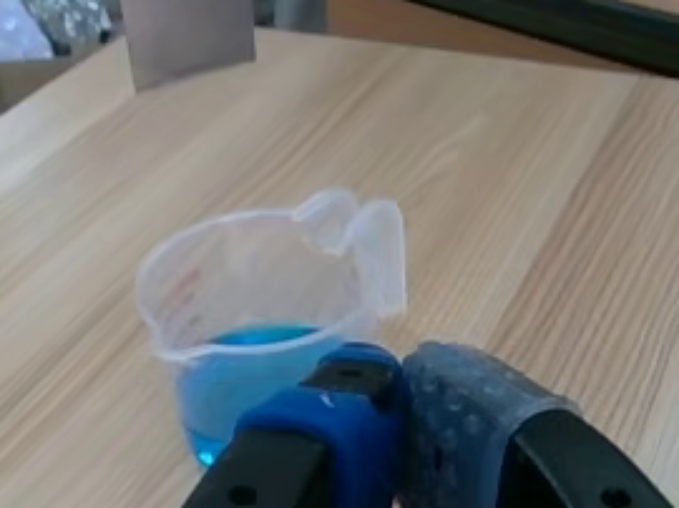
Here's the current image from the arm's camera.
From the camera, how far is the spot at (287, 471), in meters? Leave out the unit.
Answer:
0.077
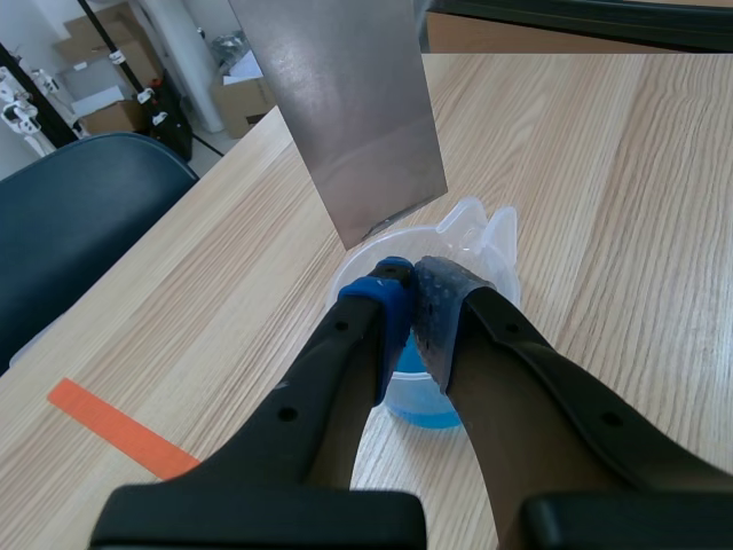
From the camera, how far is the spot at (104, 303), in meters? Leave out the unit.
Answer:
0.403
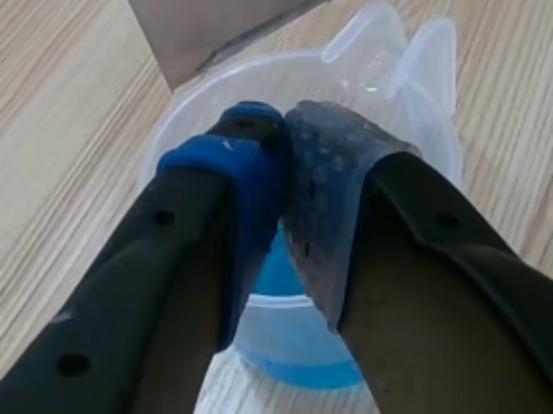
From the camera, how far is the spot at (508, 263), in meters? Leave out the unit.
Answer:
0.075
